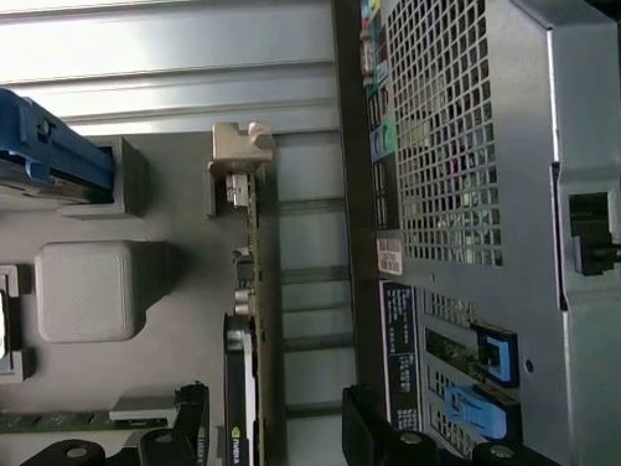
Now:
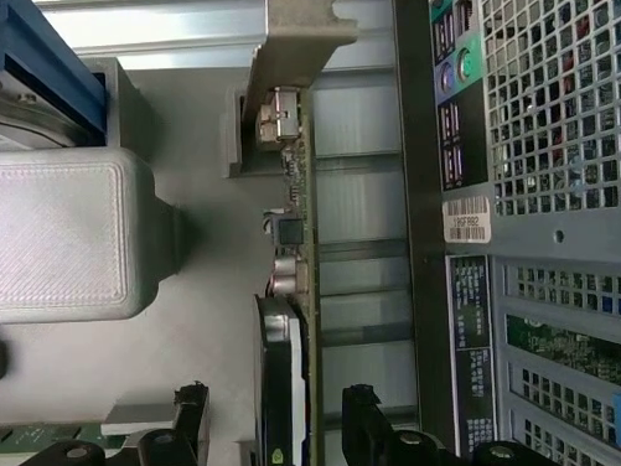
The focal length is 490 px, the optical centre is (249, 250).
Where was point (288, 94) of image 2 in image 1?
[241, 176]
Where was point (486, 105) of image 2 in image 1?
[397, 173]
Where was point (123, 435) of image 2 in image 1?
[127, 422]
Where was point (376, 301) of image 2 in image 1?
[328, 315]
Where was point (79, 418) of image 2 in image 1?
[93, 407]
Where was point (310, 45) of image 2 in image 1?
[244, 160]
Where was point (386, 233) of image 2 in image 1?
[335, 261]
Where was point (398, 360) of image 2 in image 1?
[345, 362]
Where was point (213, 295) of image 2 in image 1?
[198, 311]
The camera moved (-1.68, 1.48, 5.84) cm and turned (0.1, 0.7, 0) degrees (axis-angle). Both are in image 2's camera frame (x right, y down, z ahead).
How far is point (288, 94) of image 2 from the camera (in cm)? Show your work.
Same point in image 1: (241, 176)
Lens distortion: small
With the camera's turn undone = (241, 176) rotated by (-0.1, -0.7, 0) degrees = (235, 177)
Disparity in y = 177 - 94 = 83 px
Pixels from centre = 177 - 250 = -73 px
Depth = (focal length * move down - pixels from centre * move ahead) / disparity = (490 * 1.48 - (-73) * 5.84) / 83 = (725.2 - (-426.32)) / 83 = 1151.52 / 83 = 13.9 cm
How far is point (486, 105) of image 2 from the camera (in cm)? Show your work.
Same point in image 1: (397, 173)
Lens distortion: small
With the camera's turn undone = (397, 173) rotated by (-0.1, -0.7, 0) degrees = (390, 174)
Disparity in x = 390 - 486 = -96 px
Pixels from centre = 390 - 249 = 141 px
Depth = (focal length * move right - pixels from centre * move ahead) / disparity = (490 * (-1.68) - 141 * 5.84) / (-96) = (-823.2 - 823.44) / (-96) = -1646.64 / (-96) = 17.2 cm
